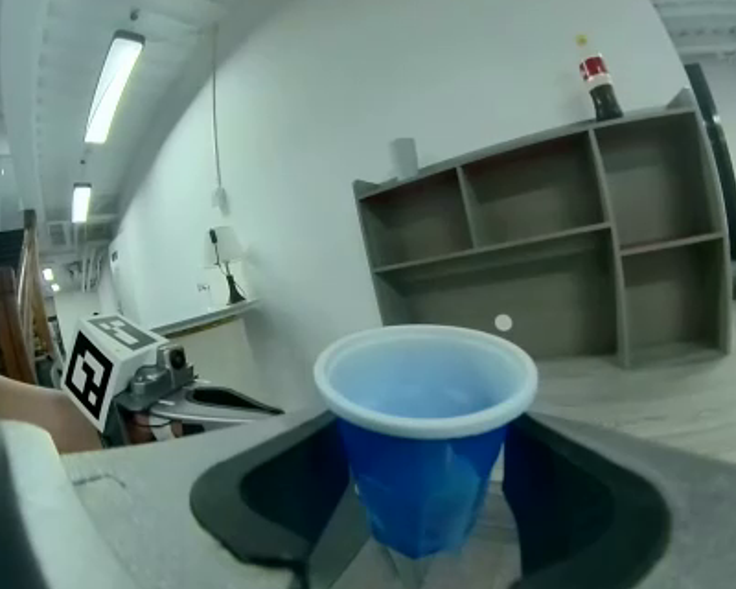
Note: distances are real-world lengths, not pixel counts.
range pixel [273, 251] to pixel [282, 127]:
21.5 inches
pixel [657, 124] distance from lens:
13.2 inches
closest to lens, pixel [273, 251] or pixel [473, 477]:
pixel [473, 477]
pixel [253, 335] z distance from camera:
59.5 inches
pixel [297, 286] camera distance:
47.4 inches
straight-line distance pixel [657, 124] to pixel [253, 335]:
71.6 inches
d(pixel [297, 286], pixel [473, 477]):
46.7 inches
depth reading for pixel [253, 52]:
45.5 inches
